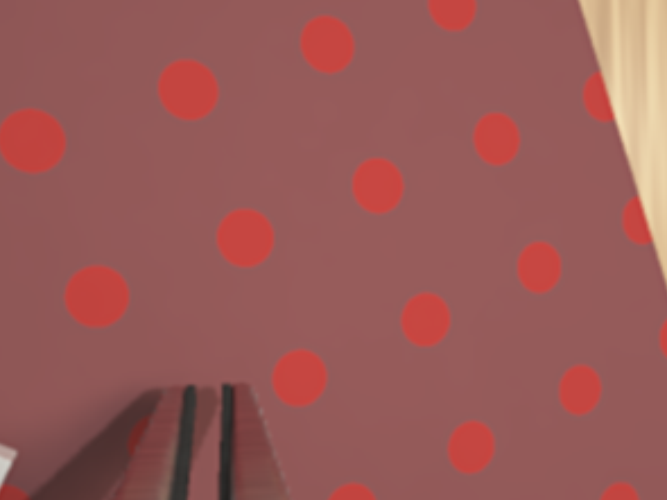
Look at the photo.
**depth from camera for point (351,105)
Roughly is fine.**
14 cm

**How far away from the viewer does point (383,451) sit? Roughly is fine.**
14 cm

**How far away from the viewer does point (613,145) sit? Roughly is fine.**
17 cm

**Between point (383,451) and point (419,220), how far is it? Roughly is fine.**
6 cm

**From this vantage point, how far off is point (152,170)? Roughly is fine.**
12 cm

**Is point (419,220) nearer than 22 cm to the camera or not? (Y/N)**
Y

